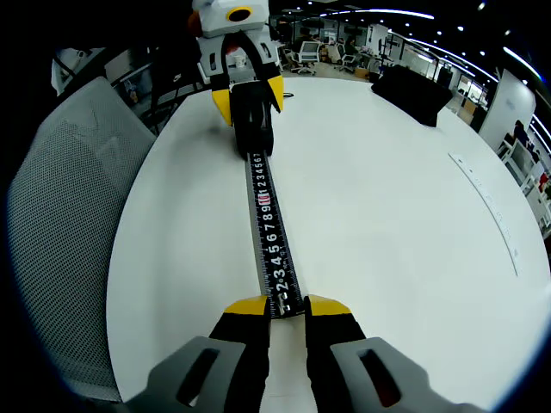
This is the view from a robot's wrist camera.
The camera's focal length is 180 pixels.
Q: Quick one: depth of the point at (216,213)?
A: Approximately 0.172 m.
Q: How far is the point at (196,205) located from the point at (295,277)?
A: Approximately 0.126 m.
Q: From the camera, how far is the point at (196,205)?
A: Approximately 0.179 m.
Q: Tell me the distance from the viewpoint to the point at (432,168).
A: Approximately 0.219 m.
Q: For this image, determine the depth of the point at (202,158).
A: Approximately 0.226 m.
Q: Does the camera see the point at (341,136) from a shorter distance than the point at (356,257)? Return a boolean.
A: False
